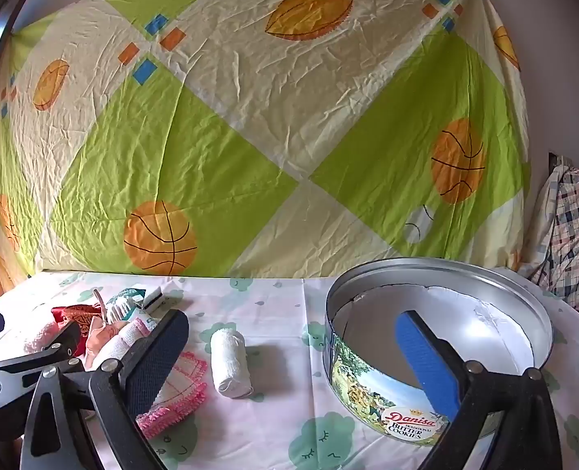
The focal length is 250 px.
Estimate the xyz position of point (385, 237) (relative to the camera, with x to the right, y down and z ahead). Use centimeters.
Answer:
(16.9, 0.5, 41.9)

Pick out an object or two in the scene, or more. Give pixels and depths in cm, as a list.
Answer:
- bandage roll (229,367): 19.6 cm
- cookie tin (370,391): 14.7 cm

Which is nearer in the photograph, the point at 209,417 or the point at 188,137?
the point at 209,417

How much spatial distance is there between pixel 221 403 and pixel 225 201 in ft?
0.93

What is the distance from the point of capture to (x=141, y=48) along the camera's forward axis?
0.937 ft

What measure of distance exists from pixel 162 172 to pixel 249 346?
28.8 cm

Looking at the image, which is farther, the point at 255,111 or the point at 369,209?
the point at 369,209

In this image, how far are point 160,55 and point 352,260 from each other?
49.3 centimetres

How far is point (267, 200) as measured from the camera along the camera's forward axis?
38.5 centimetres

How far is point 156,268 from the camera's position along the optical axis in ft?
1.38

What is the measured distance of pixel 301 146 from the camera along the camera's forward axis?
13.96 inches

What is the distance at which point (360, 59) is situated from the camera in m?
0.32

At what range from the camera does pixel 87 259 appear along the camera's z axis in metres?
0.40

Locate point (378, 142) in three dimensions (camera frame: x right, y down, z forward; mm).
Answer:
(144, -151, 369)

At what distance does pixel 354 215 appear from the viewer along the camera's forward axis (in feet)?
1.36

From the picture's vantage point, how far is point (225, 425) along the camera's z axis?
0.16 metres

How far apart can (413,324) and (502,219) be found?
48.4cm

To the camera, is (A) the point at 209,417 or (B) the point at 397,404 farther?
(A) the point at 209,417
